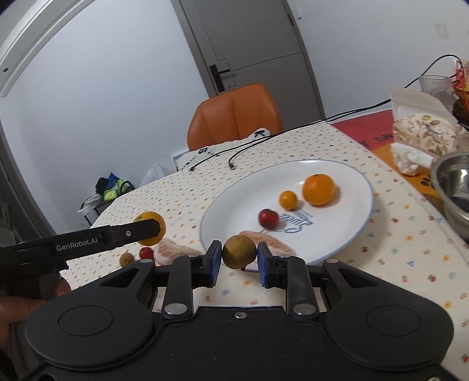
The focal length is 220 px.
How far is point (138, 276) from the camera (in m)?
0.073
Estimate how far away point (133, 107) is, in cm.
163.0
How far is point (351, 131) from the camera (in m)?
0.462
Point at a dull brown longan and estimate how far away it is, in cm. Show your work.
Position in the image: (239, 256)
Edges: (237, 269), (242, 235)
Size in pixels = sqrt((242 - 237)^2 + (269 - 235)^2) = 34 px
Real size ≈ 2.1 cm
Depth = focal length * real size / size in pixels = 220 * 2.1 / 34 = 13.6 cm
